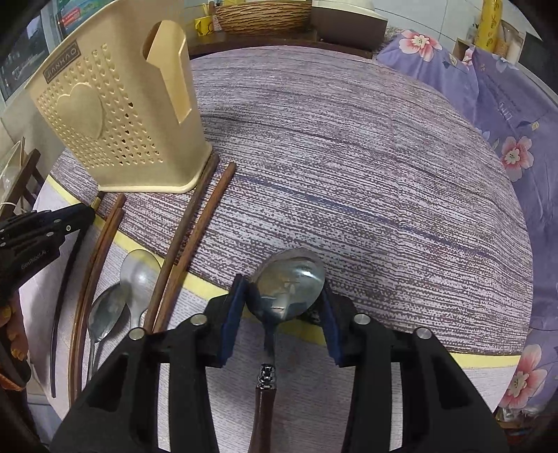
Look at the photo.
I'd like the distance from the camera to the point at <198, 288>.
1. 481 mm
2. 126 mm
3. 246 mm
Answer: 2.
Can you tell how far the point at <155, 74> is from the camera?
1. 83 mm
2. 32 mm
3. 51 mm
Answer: 1.
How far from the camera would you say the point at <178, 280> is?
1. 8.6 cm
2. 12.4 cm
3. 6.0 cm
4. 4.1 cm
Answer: 2.
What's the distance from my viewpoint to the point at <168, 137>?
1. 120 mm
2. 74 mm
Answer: 1.
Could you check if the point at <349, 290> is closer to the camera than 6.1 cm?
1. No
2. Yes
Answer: 1.
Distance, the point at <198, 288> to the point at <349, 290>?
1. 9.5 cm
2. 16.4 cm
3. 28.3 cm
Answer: 1.
